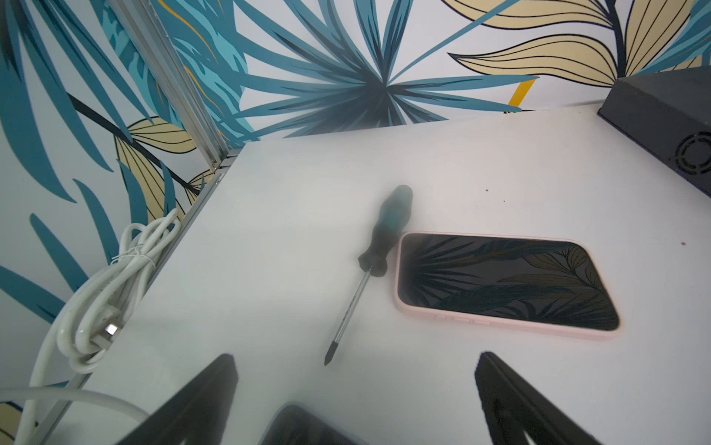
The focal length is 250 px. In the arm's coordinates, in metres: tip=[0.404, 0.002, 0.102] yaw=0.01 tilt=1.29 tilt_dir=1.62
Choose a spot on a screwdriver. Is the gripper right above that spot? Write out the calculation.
Screwdriver: at (369, 265)
Where the gripper would land: (370, 417)
Error right in the image ≈ 0.005 m
Error up in the image ≈ 0.098 m
Image right, in the arm's axes = (cos(yaw), sin(yaw)) = (cos(0.01), sin(0.01)) = (1.000, 0.010)
Image up, in the arm's axes = (-sin(yaw), cos(yaw)) = (-0.010, 1.000)
Move = error right × image right + error up × image up = 0.005 × (1.000, 0.010) + 0.098 × (-0.010, 1.000) = (0.004, 0.098) m
Goal = tip + move = (0.404, 0.002) + (0.004, 0.098) = (0.408, 0.100) m
Distance to move = √(0.004² + 0.098²) = 0.098 m
Lined up (within 0.02 m)? 0.098 ≥ 0.02, so no
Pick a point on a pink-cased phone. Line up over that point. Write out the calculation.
Pink-cased phone: at (500, 284)
Where the gripper would land: (370, 417)
Error right in the image ≈ 0.105 m
Error up in the image ≈ 0.073 m
Image right, in the arm's axes = (cos(yaw), sin(yaw)) = (cos(0.01), sin(0.01)) = (1.000, 0.010)
Image up, in the arm's axes = (-sin(yaw), cos(yaw)) = (-0.010, 1.000)
Move = error right × image right + error up × image up = 0.105 × (1.000, 0.010) + 0.073 × (-0.010, 1.000) = (0.104, 0.074) m
Goal = tip + move = (0.404, 0.002) + (0.104, 0.074) = (0.508, 0.076) m
Distance to move = √(0.104² + 0.074²) = 0.128 m
Lined up already (within 0.02 m)? 0.128 ≥ 0.02, so no
